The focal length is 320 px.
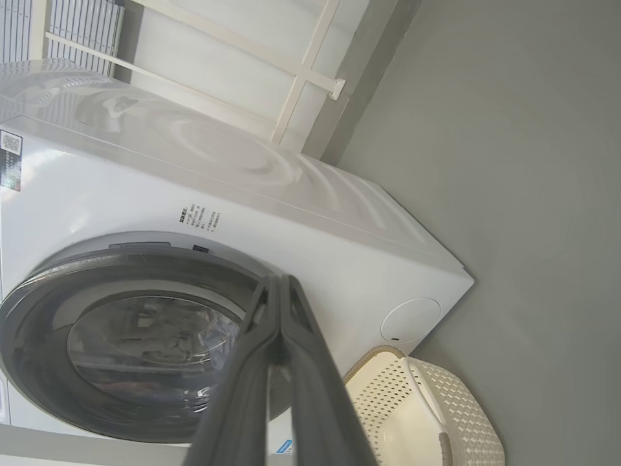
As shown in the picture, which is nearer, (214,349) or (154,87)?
(214,349)

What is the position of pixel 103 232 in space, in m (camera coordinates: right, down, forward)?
(-0.259, -0.002, 0.371)

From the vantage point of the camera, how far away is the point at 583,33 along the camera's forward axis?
55.5 centimetres

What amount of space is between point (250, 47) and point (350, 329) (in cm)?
106.1

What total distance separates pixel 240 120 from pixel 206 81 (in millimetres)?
187

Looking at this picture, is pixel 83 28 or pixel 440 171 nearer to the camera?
pixel 440 171

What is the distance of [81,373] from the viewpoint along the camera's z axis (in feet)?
1.57

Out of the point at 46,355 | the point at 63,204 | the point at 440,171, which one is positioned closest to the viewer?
the point at 63,204

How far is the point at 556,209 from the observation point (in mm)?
508

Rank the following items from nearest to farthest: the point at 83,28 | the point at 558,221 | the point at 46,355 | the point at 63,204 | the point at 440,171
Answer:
1. the point at 63,204
2. the point at 46,355
3. the point at 558,221
4. the point at 440,171
5. the point at 83,28

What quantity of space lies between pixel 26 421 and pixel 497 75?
114.0cm

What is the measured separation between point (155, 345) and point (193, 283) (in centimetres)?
23.7

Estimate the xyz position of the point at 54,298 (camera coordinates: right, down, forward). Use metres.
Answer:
(-0.320, 0.081, 0.354)

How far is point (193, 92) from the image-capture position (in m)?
1.22

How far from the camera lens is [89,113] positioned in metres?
0.43

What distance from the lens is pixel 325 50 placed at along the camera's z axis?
129.8 centimetres

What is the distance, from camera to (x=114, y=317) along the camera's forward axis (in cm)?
44.8

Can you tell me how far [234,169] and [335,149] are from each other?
0.80 meters

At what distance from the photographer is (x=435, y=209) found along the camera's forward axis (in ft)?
2.41

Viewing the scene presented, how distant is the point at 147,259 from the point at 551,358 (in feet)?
1.76

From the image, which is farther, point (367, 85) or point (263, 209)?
point (367, 85)

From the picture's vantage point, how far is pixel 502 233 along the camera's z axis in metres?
0.57

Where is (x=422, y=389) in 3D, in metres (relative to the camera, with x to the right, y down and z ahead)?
(0.152, 0.217, 0.447)
